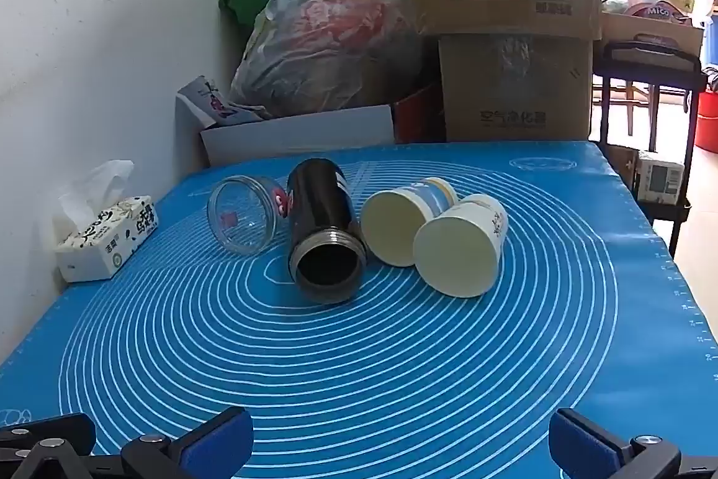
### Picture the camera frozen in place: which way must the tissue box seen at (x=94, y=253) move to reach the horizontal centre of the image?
right

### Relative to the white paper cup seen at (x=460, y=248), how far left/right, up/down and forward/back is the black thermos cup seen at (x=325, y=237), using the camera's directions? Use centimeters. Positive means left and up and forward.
10.3, 0.9, 0.2

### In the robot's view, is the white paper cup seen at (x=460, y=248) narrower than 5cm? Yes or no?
no

